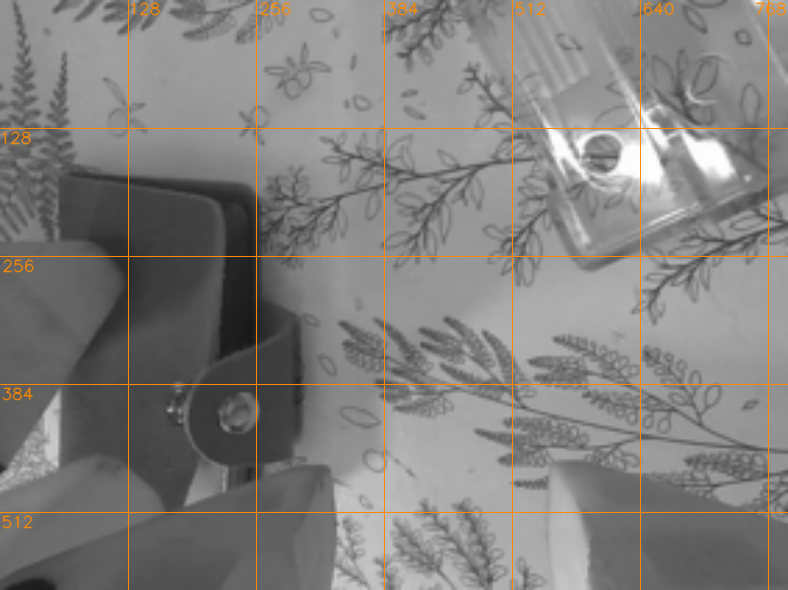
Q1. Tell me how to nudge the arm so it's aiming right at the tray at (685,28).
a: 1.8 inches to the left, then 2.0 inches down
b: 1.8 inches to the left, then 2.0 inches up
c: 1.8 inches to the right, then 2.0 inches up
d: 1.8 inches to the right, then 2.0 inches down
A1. c

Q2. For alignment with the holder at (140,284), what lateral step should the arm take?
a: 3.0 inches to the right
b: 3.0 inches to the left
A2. b

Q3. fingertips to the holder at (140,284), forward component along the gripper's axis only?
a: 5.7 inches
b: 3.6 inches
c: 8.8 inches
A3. b

